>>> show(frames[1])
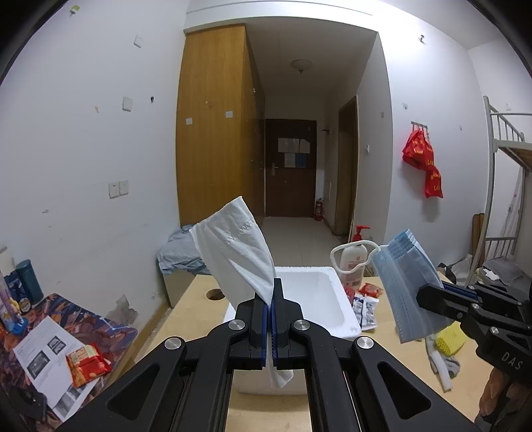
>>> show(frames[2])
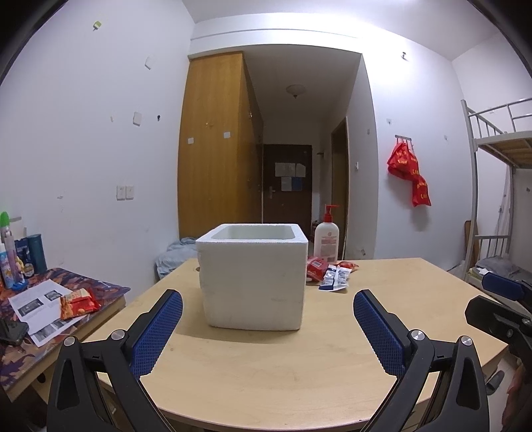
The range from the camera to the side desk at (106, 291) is 40.2 cm.
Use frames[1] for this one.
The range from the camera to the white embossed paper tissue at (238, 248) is 10.5 cm.
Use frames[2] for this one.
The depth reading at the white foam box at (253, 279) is 31.0 cm.
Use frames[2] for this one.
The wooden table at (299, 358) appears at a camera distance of 25.8 cm.
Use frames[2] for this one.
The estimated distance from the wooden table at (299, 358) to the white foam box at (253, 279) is 14.3 cm.
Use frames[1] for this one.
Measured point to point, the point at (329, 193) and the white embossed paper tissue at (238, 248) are 370.2 cm apart.
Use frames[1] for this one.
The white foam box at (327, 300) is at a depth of 32.6 cm.
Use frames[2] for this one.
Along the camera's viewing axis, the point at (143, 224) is 129.5 cm out.
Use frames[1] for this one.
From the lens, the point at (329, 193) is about 355.3 cm away.
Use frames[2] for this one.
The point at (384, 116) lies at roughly 147.4 cm from the camera.
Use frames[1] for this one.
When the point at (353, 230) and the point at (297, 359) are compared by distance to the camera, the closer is the point at (297, 359).
